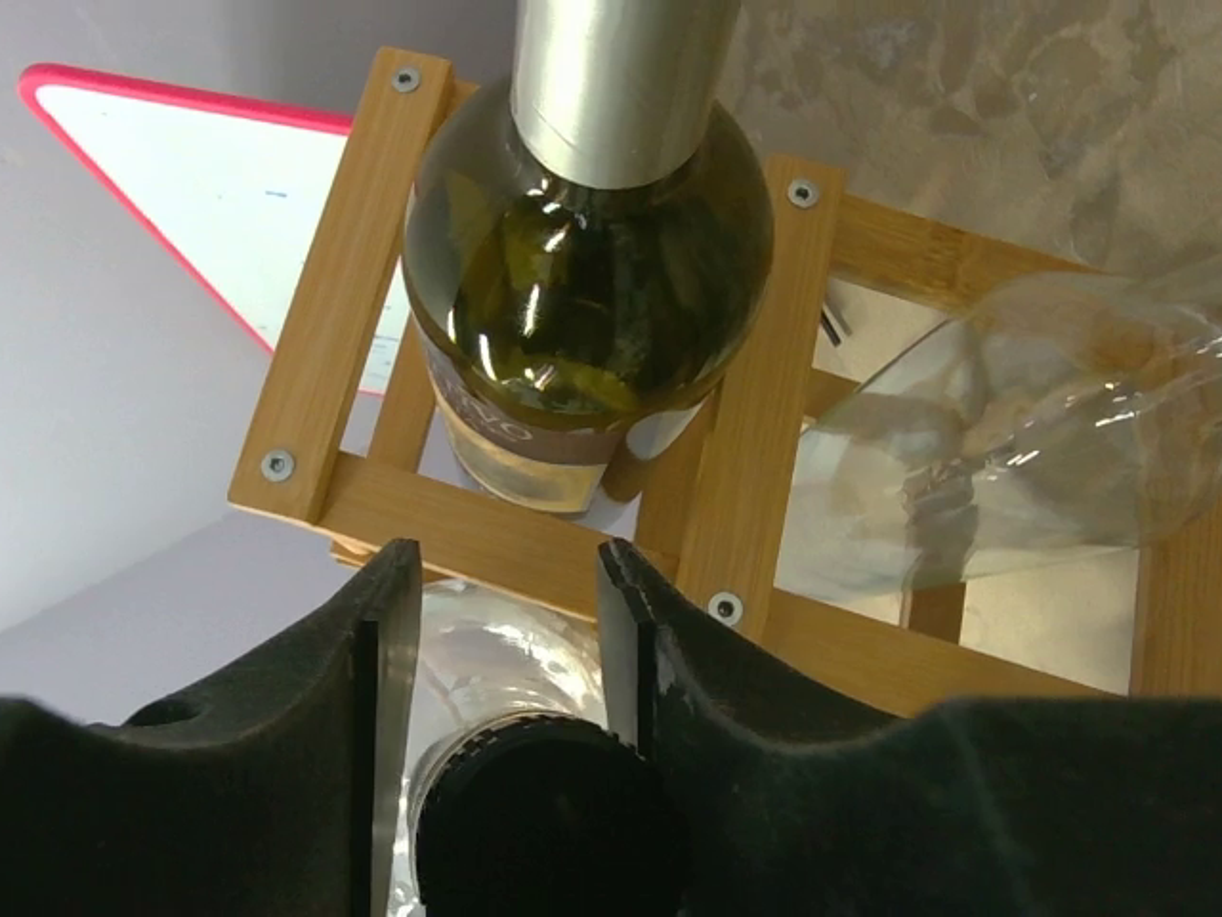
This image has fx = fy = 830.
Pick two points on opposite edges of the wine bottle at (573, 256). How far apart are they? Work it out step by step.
Real span: about 6.8 cm
Edge pixels: (403, 256), (768, 256)
Apparent span = 768 - 403 = 365 px
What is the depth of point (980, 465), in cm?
18.3
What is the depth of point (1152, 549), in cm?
18.7
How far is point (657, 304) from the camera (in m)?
0.142
